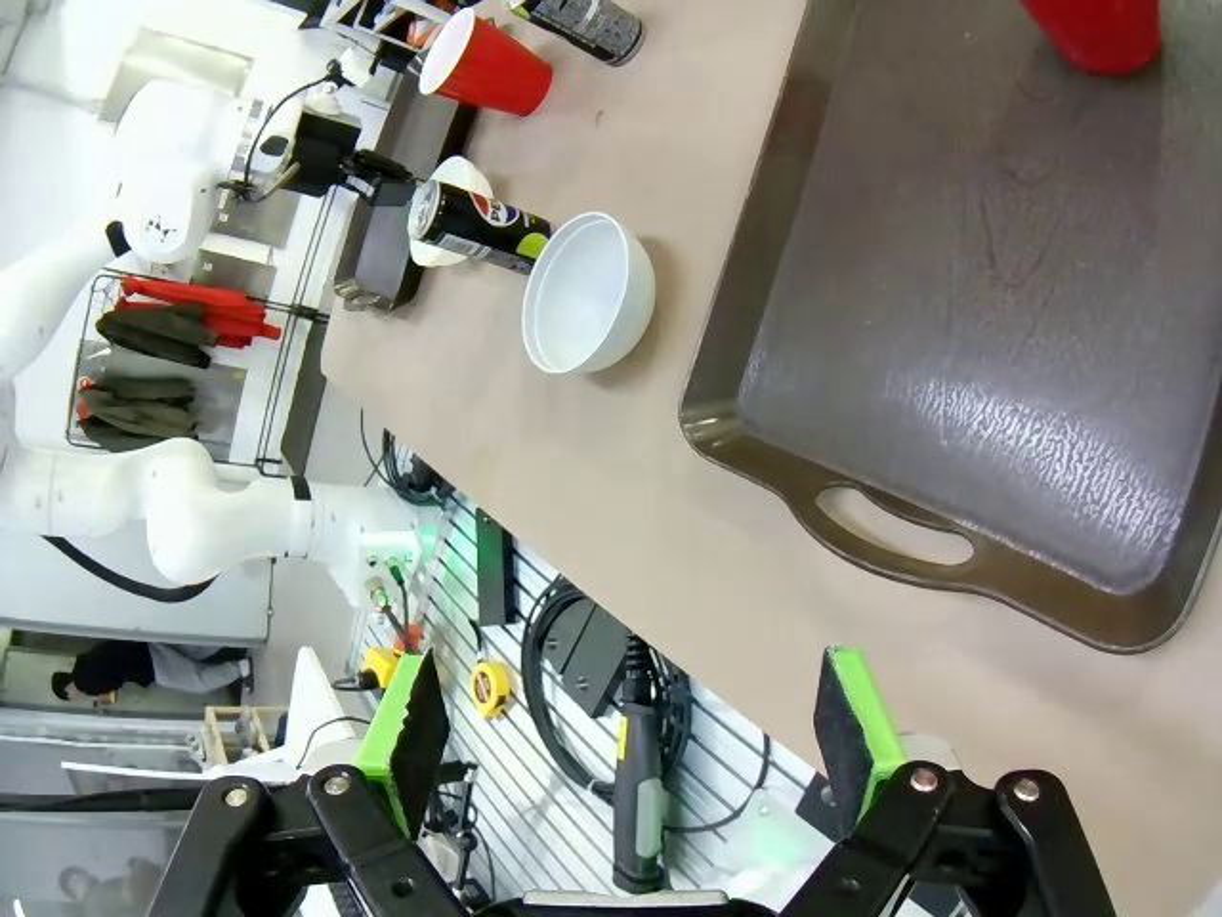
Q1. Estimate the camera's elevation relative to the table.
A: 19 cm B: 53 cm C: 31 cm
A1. C: 31 cm

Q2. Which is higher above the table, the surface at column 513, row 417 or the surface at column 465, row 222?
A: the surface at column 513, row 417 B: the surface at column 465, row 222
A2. B: the surface at column 465, row 222

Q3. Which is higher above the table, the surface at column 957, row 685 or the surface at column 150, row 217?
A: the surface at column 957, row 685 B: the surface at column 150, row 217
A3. B: the surface at column 150, row 217

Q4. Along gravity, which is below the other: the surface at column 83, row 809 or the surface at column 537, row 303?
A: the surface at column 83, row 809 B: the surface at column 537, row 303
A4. B: the surface at column 537, row 303

